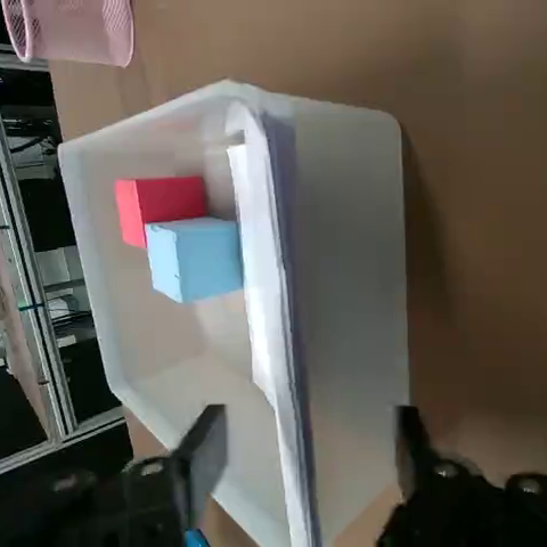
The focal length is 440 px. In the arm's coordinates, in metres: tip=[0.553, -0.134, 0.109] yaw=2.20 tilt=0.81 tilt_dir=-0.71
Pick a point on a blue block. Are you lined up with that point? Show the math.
Blue block: pixel (197, 258)
Going straight down, the gripper lands at: (474, 334)
Error right in the image ≈ -0.225 m
Error up in the image ≈ 0.008 m
Image right, in the arm's axes = (cos(yaw), sin(yaw)) = (cos(2.20), sin(2.20)) = (-0.589, 0.808)
Image up, in the arm's axes = (-sin(yaw), cos(yaw)) = (-0.808, -0.589)
Move = error right · image right + error up · image up = -0.225 · (-0.589, 0.808) + 0.008 · (-0.808, -0.589) = (0.126, -0.187) m
Target = tip + move = (0.553, -0.134) + (0.126, -0.187) = (0.679, -0.321) m
Distance to move = √(0.126² + (-0.187)²) = 0.225 m
Lined up (within 0.02 m)? 0.225 ≥ 0.02, so no
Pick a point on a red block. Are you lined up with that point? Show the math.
Red block: pixel (157, 203)
Going straight down, the gripper lands at: (474, 334)
Error right in the image ≈ -0.289 m
Error up in the image ≈ 0.048 m
Image right, in the arm's axes = (cos(yaw), sin(yaw)) = (cos(2.20), sin(2.20)) = (-0.589, 0.808)
Image up, in the arm's axes = (-sin(yaw), cos(yaw)) = (-0.808, -0.589)
Move = error right · image right + error up · image up = -0.289 · (-0.589, 0.808) + 0.048 · (-0.808, -0.589) = (0.131, -0.262) m
Target = tip + move = (0.553, -0.134) + (0.131, -0.262) = (0.684, -0.396) m
Distance to move = √(0.131² + (-0.262)²) = 0.293 m
Lined up (within 0.02 m)? 0.293 ≥ 0.02, so no
